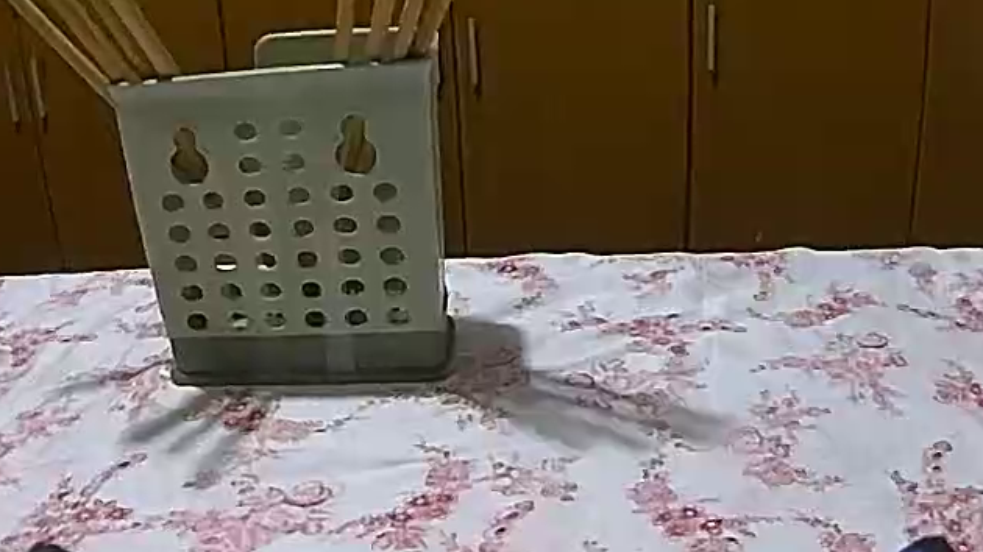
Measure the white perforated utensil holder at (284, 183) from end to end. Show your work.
Actual span ~ 15.8 cm
Endpoints: (272, 35), (293, 382)
Span in pixels = sqrt((293 - 272)**2 + (382 - 35)**2) = 348 px
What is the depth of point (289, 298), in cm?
41.1
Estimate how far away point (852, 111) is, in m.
1.535
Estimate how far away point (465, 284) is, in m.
0.514
